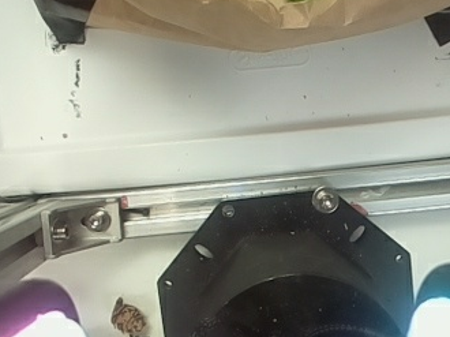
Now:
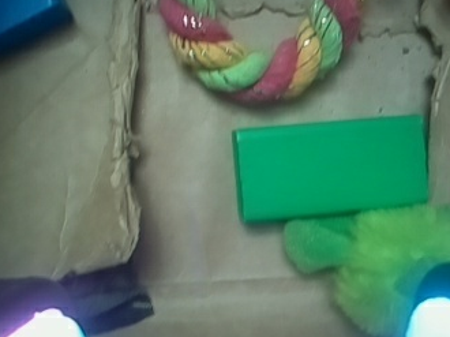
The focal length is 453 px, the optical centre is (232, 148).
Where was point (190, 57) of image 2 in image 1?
out of view
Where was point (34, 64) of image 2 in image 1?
out of view
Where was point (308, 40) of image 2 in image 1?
out of view
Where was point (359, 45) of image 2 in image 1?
out of view
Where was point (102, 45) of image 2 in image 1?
out of view
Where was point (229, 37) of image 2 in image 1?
out of view
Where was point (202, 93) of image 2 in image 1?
out of view
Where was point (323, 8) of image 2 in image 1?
out of view
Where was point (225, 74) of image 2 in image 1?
out of view
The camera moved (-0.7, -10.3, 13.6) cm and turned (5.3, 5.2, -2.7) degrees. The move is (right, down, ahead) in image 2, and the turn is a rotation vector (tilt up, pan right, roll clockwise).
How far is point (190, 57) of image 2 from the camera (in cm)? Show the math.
Match in image 1: out of view, so can't triangulate
Estimated depth ≈ 14.1 cm
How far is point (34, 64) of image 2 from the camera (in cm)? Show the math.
Match in image 1: out of view, so can't triangulate
Estimated depth ≈ 14.7 cm
